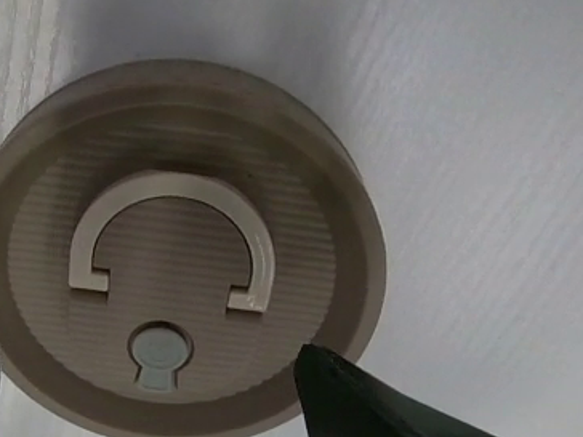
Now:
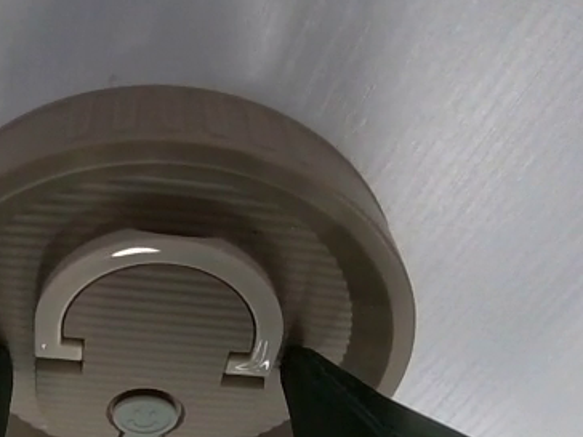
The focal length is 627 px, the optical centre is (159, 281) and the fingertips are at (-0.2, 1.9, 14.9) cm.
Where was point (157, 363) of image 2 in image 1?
[171, 294]
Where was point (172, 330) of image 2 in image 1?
[183, 261]
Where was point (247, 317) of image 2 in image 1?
[245, 250]
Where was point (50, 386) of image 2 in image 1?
[80, 317]
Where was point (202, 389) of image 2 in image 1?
[208, 323]
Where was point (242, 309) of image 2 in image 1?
[241, 243]
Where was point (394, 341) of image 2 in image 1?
[370, 278]
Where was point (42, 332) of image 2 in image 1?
[76, 261]
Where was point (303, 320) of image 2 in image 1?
[293, 260]
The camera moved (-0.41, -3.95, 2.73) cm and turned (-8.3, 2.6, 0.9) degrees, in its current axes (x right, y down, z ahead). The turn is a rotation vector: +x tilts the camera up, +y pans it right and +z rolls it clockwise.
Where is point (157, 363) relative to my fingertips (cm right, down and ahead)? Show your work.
Same point in image 1: (171, 294)
Lens distortion: small
Corrected for the turn = (171, 294) rotated by (8.3, -2.6, -0.9) degrees = (142, 203)
Shift in y = 203 − 363 = -160 px
Pixels from centre = 203 − 281 = -78 px
Depth = (focal length × move down − pixels from centre × move ahead) ÷ shift = (627 × (-3.95) − (-78) × 2.73) ÷ (-160) = (-2476.65 − (-212.94)) ÷ (-160) = -2263.71 ÷ (-160) = 14.1 cm
Right of the camera = (x − centre x) × depth ÷ focal length = (157 − 159) × 14.1 ÷ 627 = 0.0 cm
Down from the camera = (y − centre y) × depth ÷ focal length = (363 − 281) × 14.1 ÷ 627 = 1.8 cm
Offset = (right, down, depth) − fingertips = (0.0, 1.8, 14.1) − (-0.2, 1.9, 14.9) = (0.2, -0.1, -0.8) cm
Between the fingers? yes
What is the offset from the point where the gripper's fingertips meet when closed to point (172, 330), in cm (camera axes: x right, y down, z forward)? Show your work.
Same point in image 1: (183, 261)
Lens distortion: small
Corrected for the turn = (183, 261) rotated by (8.3, -2.6, -0.9) degrees = (154, 169)
Shift in y = 169 − 330 = -161 px
Pixels from centre = 169 − 281 = -112 px
Depth = (focal length × move down − pixels from centre × move ahead) ÷ shift = (627 × (-3.95) − (-112) × 2.73) ÷ (-161) = (-2476.65 − (-305.76)) ÷ (-161) = -2170.89 ÷ (-161) = 13.5 cm
Right of the camera = (x − centre x) × depth ÷ focal length = (172 − 159) × 13.5 ÷ 627 = 0.3 cm
Down from the camera = (y − centre y) × depth ÷ focal length = (330 − 281) × 13.5 ÷ 627 = 1.1 cm
Offset = (right, down, depth) − fingertips = (0.3, 1.1, 13.5) − (-0.2, 1.9, 14.9) = (0.5, -0.8, -1.4) cm
Between the fingers? maybe
